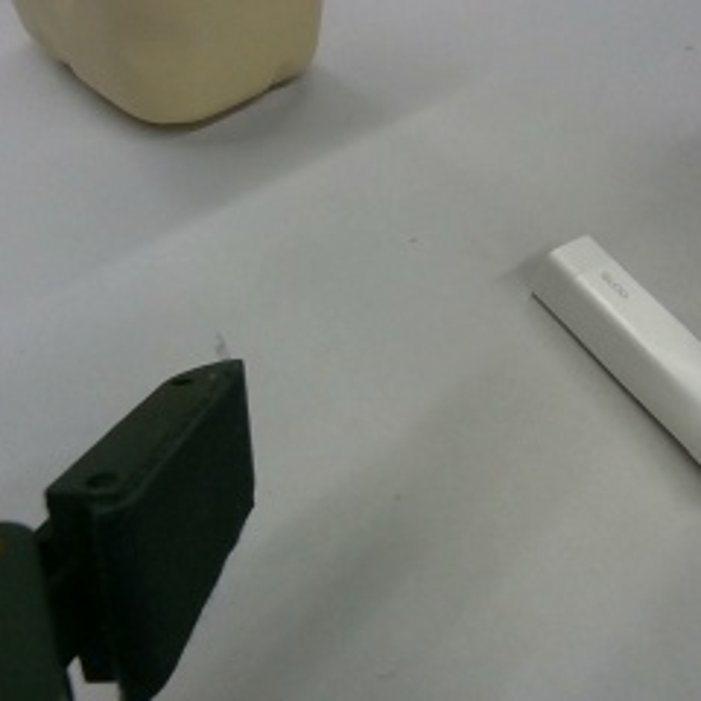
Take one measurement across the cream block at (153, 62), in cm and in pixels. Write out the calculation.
True size ~ 8.5 cm
Edge pixels: (59, 62), (311, 62)
Size in pixels = 311 - 59 = 252 px
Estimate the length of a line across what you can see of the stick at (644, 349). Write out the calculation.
True size ~ 2.5 cm
Edge pixels: (614, 379), (675, 320)
Size in pixels = sqrt((675 - 614)**2 + (379 - 320)**2) = 85 px
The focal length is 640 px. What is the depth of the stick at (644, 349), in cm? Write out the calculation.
Distance = focal length * true size / size in pixels = 640 * 2.5 / 85 = 18.8 cm
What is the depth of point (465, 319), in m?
0.20
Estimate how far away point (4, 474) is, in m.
0.14
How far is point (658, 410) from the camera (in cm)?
18.3
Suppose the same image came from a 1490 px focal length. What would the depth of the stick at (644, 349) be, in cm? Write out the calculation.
Distance = focal length * true size / size in pixels = 1490 * 2.5 / 85 = 43.8 cm
